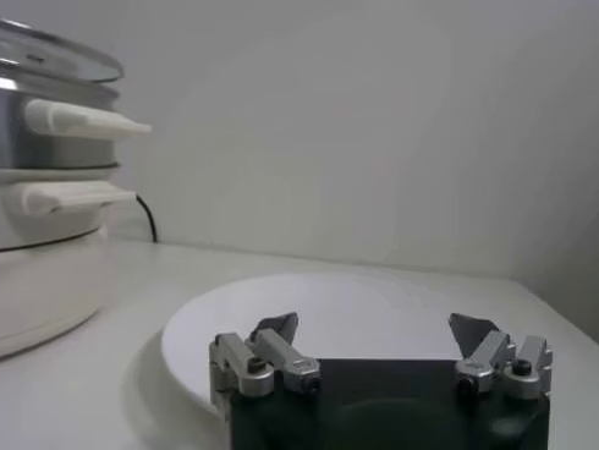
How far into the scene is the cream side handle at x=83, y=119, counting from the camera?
29.0 centimetres

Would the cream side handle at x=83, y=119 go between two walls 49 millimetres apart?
Yes

